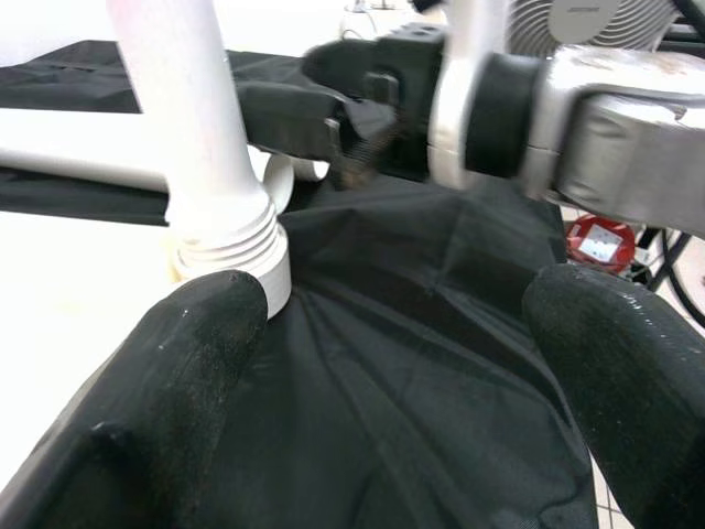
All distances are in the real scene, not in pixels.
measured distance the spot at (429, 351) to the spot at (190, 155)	12.5 cm
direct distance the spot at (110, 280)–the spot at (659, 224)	21.5 cm
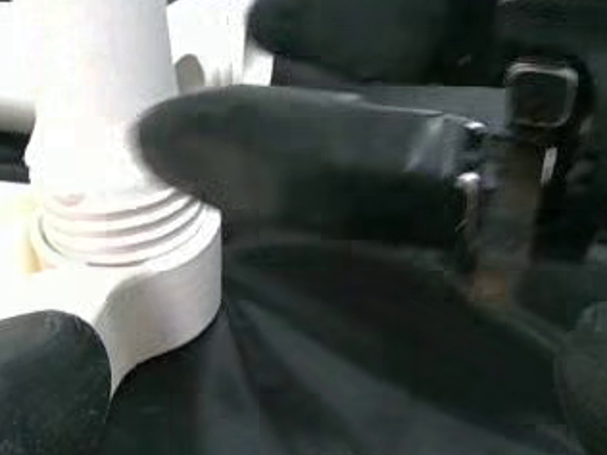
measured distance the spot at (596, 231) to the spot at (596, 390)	5.9 cm
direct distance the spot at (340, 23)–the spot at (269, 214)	7.2 cm
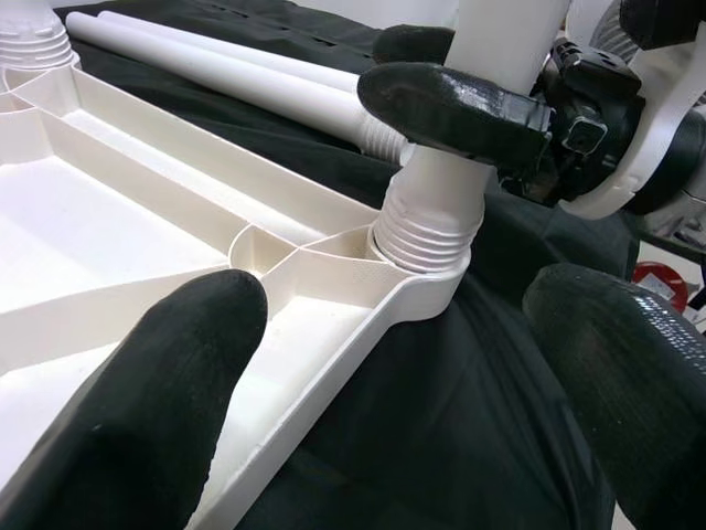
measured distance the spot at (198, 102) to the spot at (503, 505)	31.6 cm
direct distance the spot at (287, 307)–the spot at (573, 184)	13.2 cm
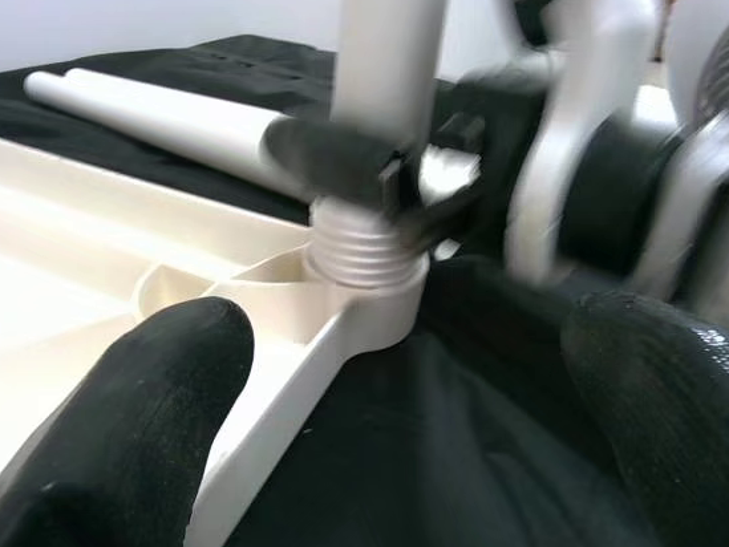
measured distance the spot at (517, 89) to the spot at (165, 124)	23.6 cm
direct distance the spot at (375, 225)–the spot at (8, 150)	18.8 cm
